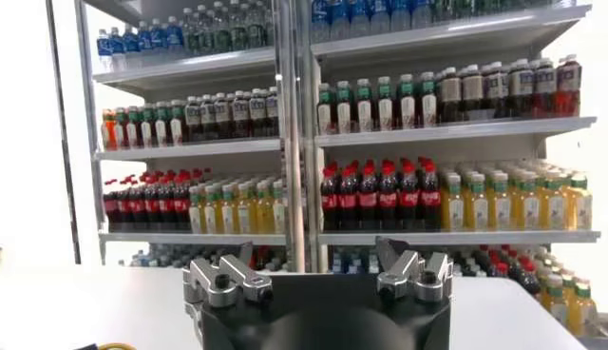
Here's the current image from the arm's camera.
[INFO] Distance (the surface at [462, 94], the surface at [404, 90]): 192 millimetres
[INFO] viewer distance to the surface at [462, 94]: 1065 millimetres
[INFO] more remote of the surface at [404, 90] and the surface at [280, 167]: The surface at [280, 167]
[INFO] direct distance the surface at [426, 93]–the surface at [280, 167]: 759 millimetres
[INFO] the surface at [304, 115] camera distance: 1116 millimetres
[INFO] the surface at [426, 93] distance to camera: 1085 millimetres
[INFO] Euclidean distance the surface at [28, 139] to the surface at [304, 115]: 2305 millimetres
